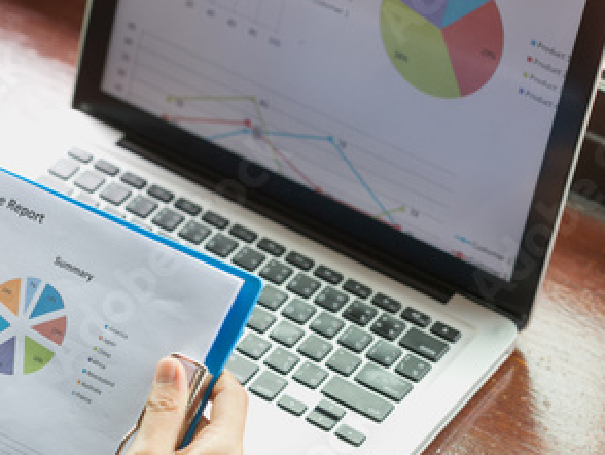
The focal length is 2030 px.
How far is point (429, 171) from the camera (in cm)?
124.6
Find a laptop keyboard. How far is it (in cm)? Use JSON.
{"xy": [287, 309], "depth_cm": 123.1}
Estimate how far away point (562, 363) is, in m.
1.25
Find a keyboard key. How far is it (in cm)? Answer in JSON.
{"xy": [357, 398], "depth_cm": 117.6}
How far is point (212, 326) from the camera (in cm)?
106.5
